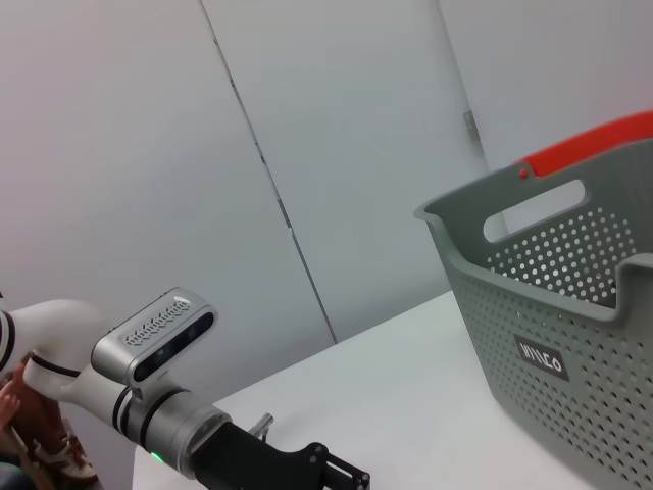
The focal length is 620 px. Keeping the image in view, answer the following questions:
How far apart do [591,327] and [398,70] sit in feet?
1.991

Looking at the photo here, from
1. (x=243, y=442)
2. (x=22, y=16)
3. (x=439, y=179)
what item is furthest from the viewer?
(x=439, y=179)

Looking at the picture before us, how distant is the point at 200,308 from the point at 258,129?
1.330 feet

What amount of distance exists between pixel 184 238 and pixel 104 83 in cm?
23.0

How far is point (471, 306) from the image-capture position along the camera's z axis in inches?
20.17

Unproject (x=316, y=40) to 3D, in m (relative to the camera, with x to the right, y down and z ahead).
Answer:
(-0.022, -0.283, 0.849)

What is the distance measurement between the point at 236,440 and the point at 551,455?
0.253 meters

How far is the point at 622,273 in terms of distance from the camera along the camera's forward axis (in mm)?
295

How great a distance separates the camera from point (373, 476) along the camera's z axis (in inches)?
21.83

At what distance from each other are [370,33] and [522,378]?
558 mm

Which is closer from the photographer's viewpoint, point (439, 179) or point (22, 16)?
point (22, 16)

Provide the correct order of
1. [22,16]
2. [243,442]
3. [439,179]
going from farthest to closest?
[439,179] → [22,16] → [243,442]

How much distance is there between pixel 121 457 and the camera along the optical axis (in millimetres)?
940

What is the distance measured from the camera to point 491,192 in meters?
0.590

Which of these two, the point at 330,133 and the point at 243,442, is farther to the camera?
the point at 330,133

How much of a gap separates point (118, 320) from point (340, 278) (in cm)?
32.6

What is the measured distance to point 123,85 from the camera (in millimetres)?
822

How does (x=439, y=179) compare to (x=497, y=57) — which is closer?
(x=497, y=57)

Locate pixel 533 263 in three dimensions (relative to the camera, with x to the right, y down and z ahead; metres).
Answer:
(0.197, 0.016, 0.611)

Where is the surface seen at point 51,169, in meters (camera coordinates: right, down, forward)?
(-0.375, -0.104, 0.832)

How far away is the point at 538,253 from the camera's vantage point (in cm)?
61.1

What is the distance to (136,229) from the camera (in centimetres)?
86.9

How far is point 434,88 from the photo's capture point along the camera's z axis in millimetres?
887
